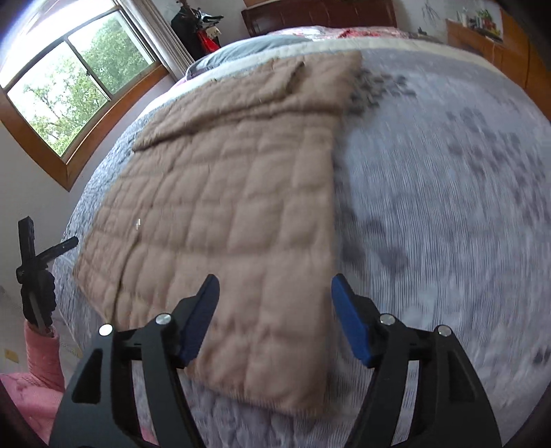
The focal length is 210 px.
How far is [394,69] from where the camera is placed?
27.2 centimetres

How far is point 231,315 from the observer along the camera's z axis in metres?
0.145

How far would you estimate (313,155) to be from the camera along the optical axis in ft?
0.628

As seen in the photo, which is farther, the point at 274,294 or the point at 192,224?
the point at 192,224

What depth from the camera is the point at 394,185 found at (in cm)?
17.0

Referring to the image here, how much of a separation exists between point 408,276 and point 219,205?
18.1 centimetres

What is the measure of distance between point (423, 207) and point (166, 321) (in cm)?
19.7

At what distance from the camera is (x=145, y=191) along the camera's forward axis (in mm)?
284

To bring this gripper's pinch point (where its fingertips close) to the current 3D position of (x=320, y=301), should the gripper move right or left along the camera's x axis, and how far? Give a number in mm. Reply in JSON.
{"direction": "right", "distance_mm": 27}

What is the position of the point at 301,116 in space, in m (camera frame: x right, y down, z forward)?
(0.032, -0.136, 0.236)

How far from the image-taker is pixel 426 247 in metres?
0.136

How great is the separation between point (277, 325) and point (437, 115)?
312 millimetres

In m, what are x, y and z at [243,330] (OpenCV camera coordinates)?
(-0.022, 0.073, 0.135)

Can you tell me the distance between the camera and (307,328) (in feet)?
0.383

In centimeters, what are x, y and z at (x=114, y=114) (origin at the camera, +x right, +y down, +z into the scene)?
(-129.4, -89.0, 113.8)

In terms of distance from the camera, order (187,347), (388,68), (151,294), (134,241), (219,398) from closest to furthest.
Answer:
(187,347) < (219,398) < (151,294) < (134,241) < (388,68)

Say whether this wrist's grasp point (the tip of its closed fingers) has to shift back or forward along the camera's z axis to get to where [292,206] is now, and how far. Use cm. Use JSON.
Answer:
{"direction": "forward", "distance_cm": 4.0}

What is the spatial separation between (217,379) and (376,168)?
23.6cm

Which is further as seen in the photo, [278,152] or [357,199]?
[278,152]

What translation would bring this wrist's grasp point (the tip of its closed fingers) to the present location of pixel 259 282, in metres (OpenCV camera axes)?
(-0.013, 0.004, 0.019)

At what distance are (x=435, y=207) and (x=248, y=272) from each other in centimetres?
16.9

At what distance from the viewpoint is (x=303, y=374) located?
0.104 metres

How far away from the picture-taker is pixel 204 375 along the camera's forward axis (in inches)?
5.15

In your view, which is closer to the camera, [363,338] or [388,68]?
[363,338]

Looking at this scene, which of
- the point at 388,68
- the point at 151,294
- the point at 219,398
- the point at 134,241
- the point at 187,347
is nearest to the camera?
the point at 187,347

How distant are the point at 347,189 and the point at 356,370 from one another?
154 millimetres

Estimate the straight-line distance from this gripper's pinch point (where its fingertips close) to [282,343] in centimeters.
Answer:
3.9
